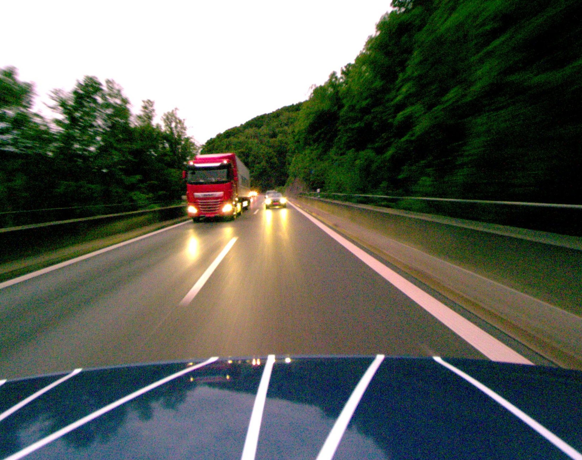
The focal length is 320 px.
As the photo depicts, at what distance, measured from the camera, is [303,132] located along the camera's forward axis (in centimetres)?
5441

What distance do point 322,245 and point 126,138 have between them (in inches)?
1881

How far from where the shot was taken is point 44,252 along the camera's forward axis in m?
7.96

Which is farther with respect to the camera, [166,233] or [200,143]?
[200,143]

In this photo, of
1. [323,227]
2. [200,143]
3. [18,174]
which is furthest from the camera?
[200,143]

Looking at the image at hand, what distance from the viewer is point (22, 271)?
6709 mm

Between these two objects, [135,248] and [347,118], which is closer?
[135,248]

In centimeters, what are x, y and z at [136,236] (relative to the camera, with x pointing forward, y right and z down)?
(1201, -588, 23)

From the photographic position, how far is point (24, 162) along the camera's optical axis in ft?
127

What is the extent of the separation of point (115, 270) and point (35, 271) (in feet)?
5.28

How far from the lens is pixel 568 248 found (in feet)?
23.9

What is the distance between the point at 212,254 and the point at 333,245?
3437mm

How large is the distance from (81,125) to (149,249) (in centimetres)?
4452

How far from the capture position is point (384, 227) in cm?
908

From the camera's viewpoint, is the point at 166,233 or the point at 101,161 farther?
the point at 101,161

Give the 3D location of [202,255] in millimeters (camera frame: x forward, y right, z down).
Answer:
(8666, -2397, 675)

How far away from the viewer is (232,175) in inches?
702

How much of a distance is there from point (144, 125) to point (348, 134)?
125 ft

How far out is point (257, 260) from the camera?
798 centimetres

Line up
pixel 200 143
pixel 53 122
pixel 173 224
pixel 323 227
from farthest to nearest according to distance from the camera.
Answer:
pixel 200 143, pixel 53 122, pixel 173 224, pixel 323 227

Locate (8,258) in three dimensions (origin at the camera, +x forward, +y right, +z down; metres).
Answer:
(6.90, -6.26, 0.64)

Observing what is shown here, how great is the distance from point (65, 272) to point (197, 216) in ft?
33.4

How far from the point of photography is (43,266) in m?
7.19
